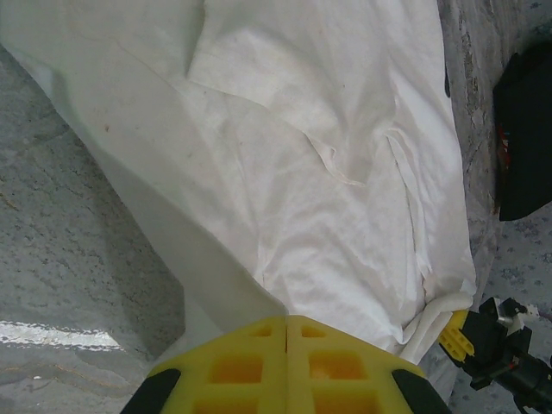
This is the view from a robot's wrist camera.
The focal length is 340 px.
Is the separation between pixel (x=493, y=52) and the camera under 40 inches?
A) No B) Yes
B)
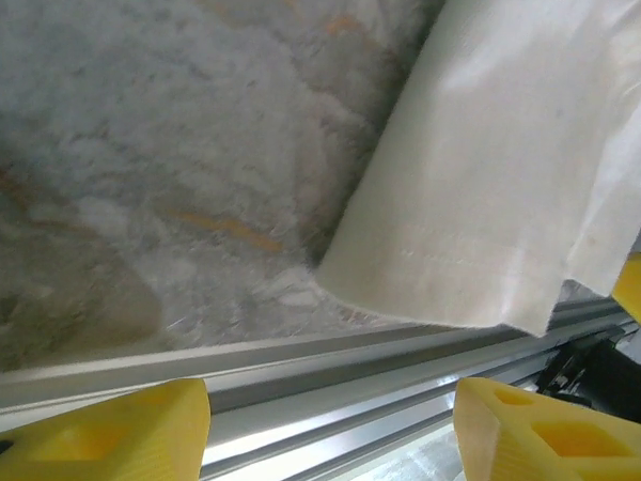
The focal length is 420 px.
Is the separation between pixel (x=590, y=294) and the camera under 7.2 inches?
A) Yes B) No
B)
